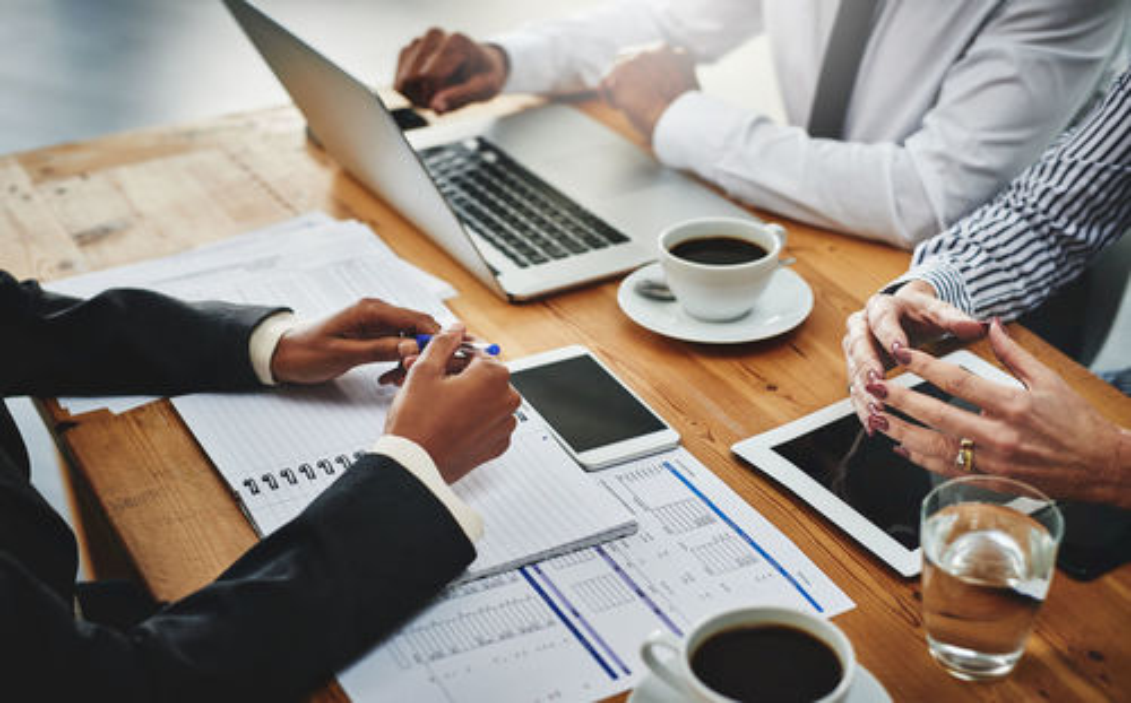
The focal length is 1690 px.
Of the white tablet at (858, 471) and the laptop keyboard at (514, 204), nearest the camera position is the white tablet.
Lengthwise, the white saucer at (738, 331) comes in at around 12.7cm.
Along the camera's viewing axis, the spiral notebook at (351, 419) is 102.1cm out.
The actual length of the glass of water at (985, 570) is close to 10.3cm.
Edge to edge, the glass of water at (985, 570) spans 6.5cm.
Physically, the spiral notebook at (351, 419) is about 27.3cm in length.
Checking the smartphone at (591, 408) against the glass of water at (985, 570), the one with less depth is the glass of water.
